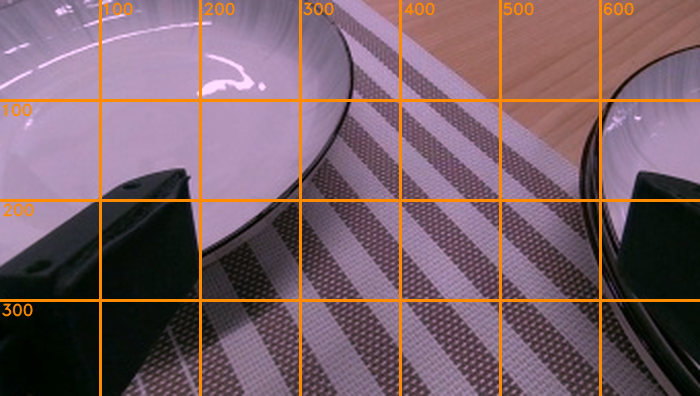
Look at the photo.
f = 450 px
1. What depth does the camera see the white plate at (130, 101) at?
approx. 20.7 centimetres
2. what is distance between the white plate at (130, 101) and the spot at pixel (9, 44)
approx. 6.0 centimetres
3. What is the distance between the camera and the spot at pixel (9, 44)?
approx. 20.8 centimetres
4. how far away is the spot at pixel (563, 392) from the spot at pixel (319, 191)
approx. 10.8 centimetres
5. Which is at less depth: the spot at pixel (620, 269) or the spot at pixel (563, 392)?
the spot at pixel (620, 269)
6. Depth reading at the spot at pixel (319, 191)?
approx. 17.7 centimetres
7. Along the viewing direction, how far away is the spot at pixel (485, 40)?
approx. 23.5 centimetres
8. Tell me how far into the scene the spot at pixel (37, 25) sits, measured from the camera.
approx. 21.4 centimetres
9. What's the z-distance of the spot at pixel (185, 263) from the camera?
approx. 8.9 centimetres
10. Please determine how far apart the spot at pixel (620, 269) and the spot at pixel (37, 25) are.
approx. 25.6 centimetres
